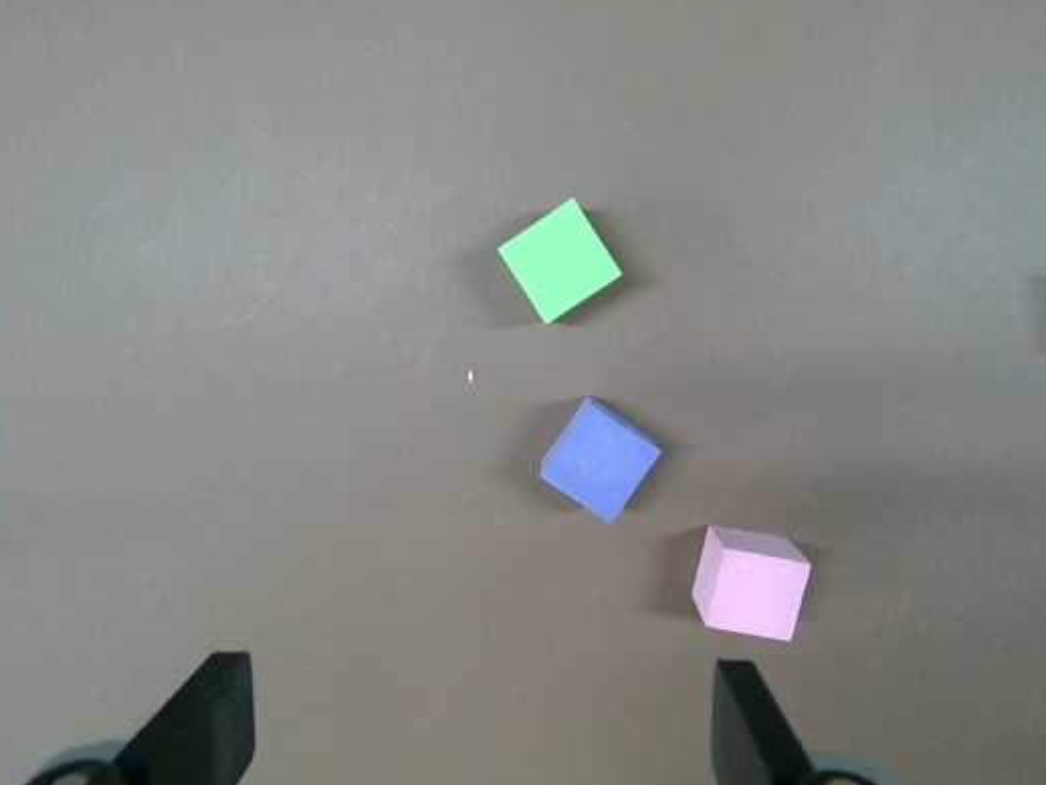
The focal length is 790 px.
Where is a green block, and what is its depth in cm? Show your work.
Location: (560, 263)
Edges: (521, 286), (599, 236)
Span in pixels = sqrt((599 - 521)^2 + (286 - 236)^2) = 93 px
Physical span ≈ 6.2 cm
Depth = focal length * physical span / span in pixels = 790 * 6.2 / 93 = 52.7 cm
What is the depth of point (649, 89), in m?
0.564
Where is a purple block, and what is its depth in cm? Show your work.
Location: (600, 457)
Edges: (574, 498), (625, 420)
Span in pixels = sqrt((625 - 574)^2 + (498 - 420)^2) = 93 px
Physical span ≈ 6.4 cm
Depth = focal length * physical span / span in pixels = 790 * 6.4 / 93 = 54.4 cm
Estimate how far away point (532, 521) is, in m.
0.607
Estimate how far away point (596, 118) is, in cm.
56.8
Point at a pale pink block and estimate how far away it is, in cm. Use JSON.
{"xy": [754, 576], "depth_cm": 54.3}
